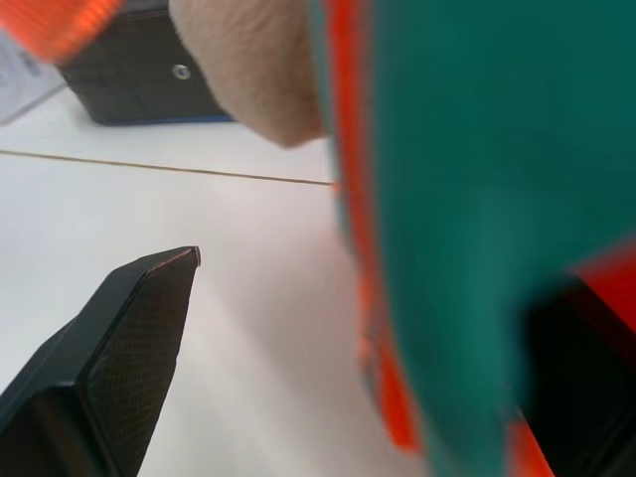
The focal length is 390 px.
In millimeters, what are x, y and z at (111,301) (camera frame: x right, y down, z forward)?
(-34, 11, 66)

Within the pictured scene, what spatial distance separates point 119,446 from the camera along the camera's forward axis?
6.1 centimetres

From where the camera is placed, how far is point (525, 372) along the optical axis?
6.9cm

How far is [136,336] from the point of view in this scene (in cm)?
6.7

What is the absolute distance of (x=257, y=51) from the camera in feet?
0.263

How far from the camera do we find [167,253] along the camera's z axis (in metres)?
0.087

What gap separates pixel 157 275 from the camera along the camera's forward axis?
72 millimetres

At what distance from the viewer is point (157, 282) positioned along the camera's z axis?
2.86 inches

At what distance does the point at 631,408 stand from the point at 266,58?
87 millimetres

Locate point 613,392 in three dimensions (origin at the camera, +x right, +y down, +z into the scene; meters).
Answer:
(0.045, 0.023, 0.057)

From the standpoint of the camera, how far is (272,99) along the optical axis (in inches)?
3.57

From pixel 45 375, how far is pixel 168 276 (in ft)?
0.090

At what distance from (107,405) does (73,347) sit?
0.40 inches

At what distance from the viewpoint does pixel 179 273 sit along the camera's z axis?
83 mm

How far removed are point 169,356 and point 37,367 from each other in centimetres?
2.7

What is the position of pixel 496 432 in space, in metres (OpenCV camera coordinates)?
(0.033, 0.035, 0.070)
